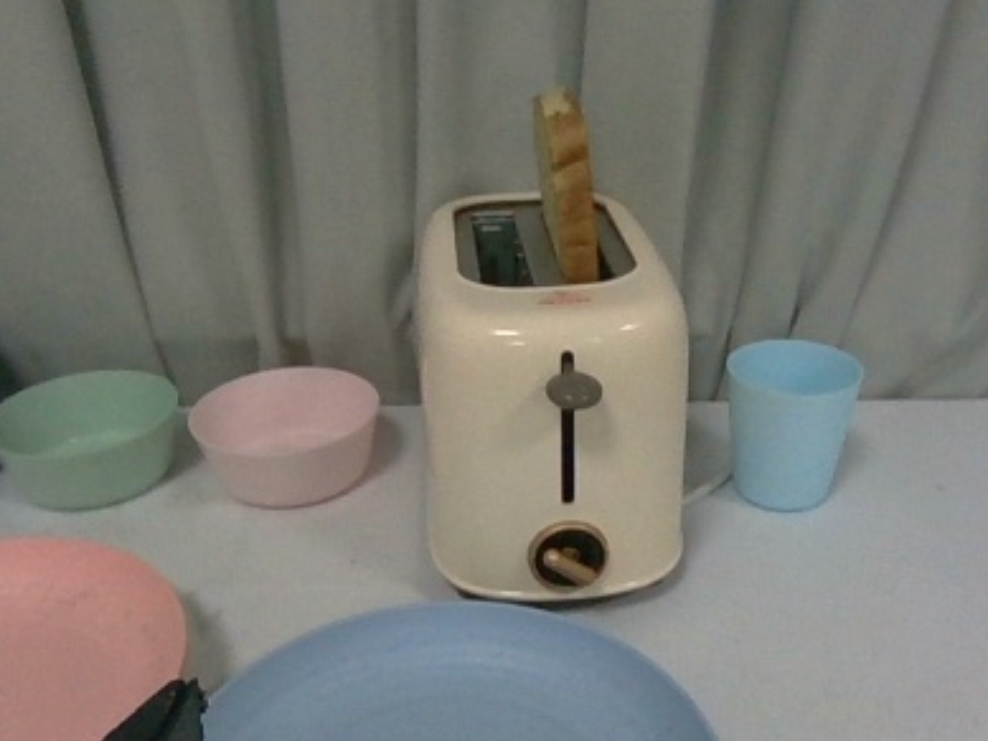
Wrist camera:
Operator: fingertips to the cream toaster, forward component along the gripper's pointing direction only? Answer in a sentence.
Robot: The forward distance from the fingertips along the tool axis to the cream toaster is 324 mm.
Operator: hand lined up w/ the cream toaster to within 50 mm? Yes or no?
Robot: No
